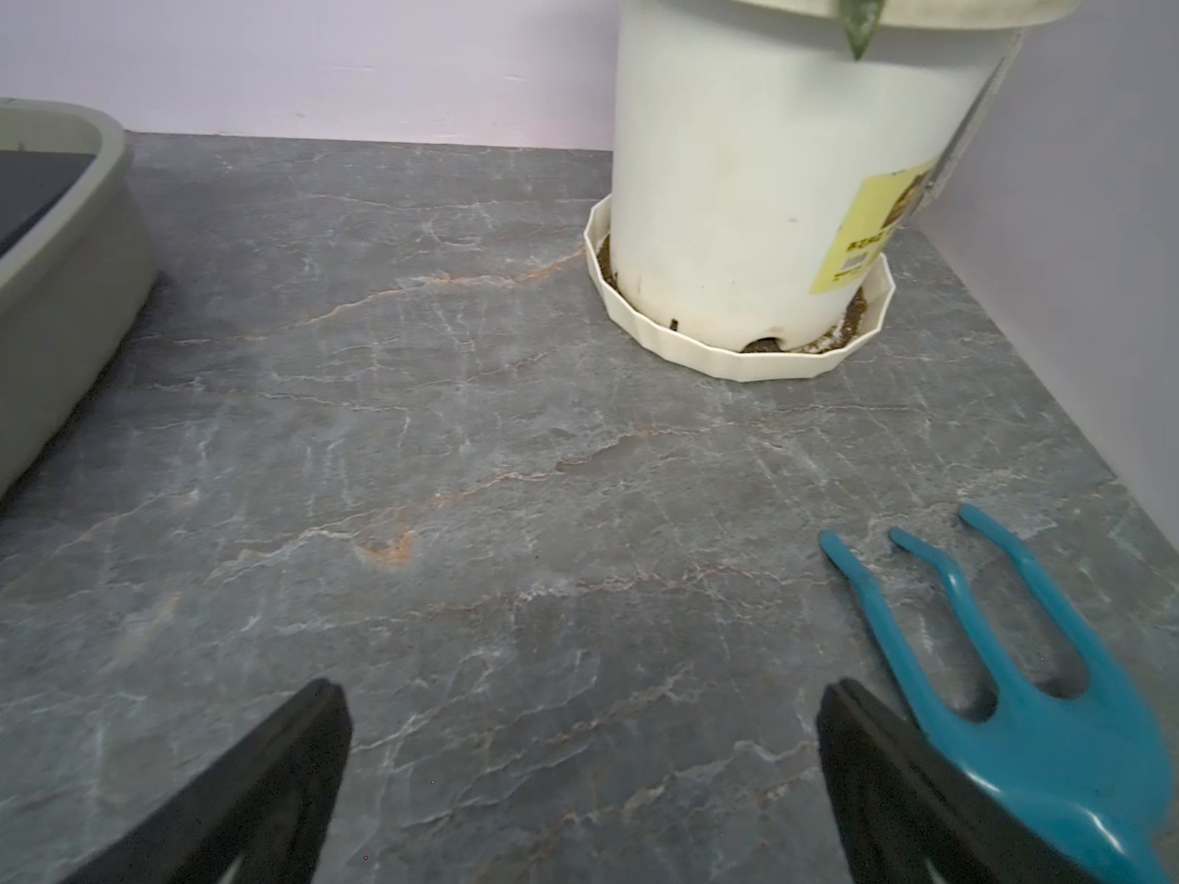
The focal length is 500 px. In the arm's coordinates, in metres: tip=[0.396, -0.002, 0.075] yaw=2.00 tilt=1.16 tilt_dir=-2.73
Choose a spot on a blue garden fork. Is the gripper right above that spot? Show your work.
Blue garden fork: pixel (1068, 762)
Going straight down, the gripper lands at: (569, 767)
Offset right in the picture ≈ 0.142 m
Offset up in the picture ≈ 0.002 m
Picture right, in the arm's axes = (cos(yaw), sin(yaw)) = (cos(2.00), sin(2.00)) = (-0.416, 0.909)
Picture up, in the arm's axes = (-sin(yaw), cos(yaw)) = (-0.909, -0.416)
Move = offset right × picture right + offset up × picture up = 0.142 × (-0.416, 0.909) + 0.002 × (-0.909, -0.416) = (-0.061, 0.128) m
Target = tip + move = (0.396, -0.002) + (-0.061, 0.128) = (0.335, 0.126) m
Length of the move = √((-0.061)² + 0.128²) = 0.142 m
Lined up (within 0.02 m)? 0.142 ≥ 0.02, so no
